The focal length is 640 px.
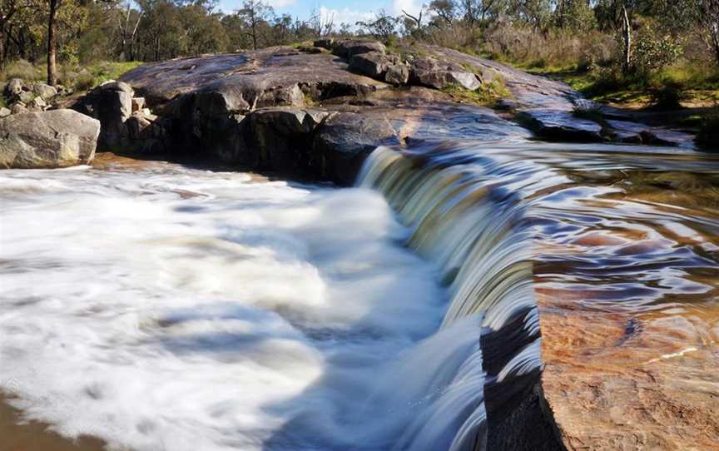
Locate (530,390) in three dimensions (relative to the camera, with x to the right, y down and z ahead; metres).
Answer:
(0.56, 0.54, 2.10)

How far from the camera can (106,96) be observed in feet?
44.0

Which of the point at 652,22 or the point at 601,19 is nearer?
the point at 652,22

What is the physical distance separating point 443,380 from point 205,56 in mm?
15239

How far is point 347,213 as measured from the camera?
8773 mm

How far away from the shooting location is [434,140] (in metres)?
10.1

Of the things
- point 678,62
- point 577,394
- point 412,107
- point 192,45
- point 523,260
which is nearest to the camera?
point 577,394

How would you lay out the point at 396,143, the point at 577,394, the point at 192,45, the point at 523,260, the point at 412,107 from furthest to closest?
the point at 192,45 > the point at 412,107 > the point at 396,143 > the point at 523,260 > the point at 577,394

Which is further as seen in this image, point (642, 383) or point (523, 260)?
point (523, 260)

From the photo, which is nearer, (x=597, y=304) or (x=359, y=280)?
(x=597, y=304)

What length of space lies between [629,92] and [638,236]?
13.8 m

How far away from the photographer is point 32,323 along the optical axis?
462 cm

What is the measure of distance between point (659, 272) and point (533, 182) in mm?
2865

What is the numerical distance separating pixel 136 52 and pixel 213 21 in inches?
226

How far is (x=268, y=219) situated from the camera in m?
8.66

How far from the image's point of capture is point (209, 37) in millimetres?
43938

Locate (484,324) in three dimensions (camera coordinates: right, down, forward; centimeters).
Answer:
(66, 53, 337)

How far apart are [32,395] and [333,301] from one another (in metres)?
2.62

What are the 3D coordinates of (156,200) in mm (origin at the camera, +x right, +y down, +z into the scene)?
(-3018, -377, 9477)

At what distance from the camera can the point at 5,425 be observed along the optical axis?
10.7ft

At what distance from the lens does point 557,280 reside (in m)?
3.30

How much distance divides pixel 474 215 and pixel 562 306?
298 centimetres

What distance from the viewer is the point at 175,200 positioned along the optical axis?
374 inches
